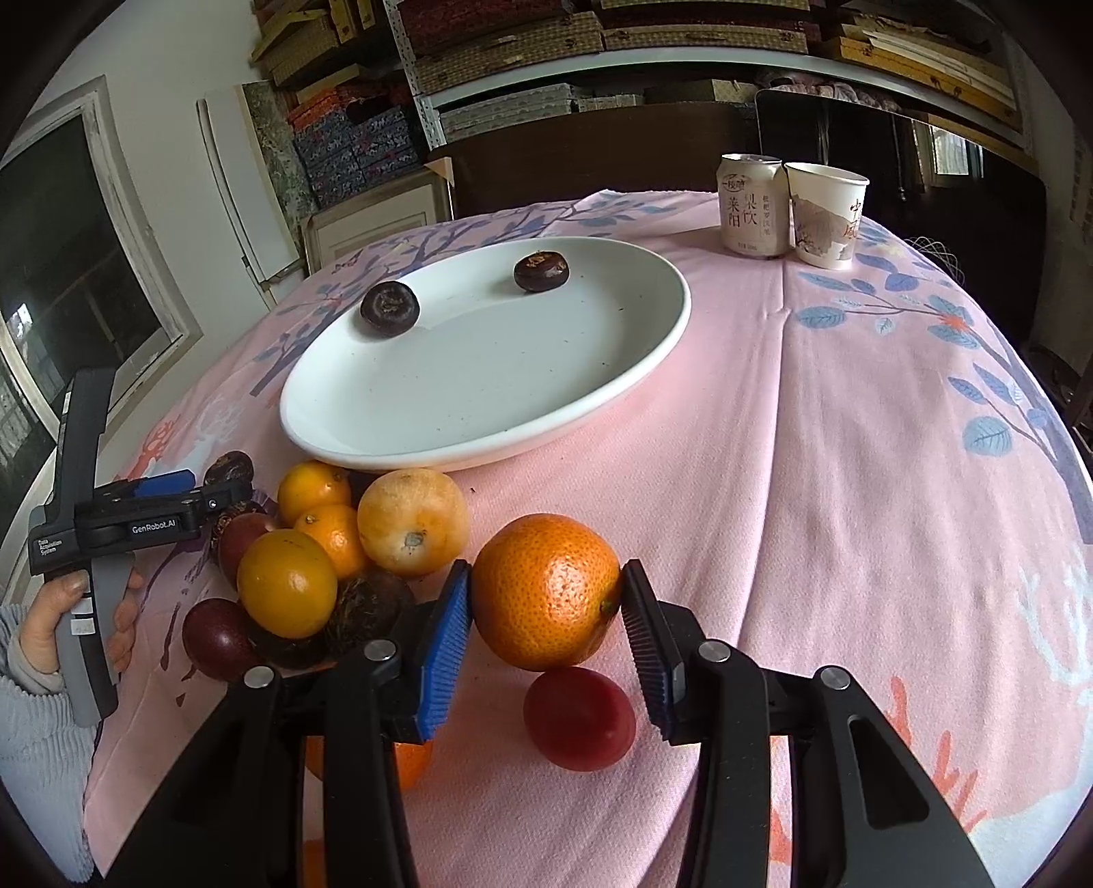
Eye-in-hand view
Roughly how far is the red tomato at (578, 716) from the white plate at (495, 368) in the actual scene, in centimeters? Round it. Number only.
19
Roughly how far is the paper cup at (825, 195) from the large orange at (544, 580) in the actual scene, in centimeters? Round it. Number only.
33
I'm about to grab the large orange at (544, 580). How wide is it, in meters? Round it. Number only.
0.04
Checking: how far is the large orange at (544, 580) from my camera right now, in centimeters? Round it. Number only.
10
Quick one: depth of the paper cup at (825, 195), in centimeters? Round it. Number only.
22
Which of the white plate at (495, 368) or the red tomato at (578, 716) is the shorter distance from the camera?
red tomato
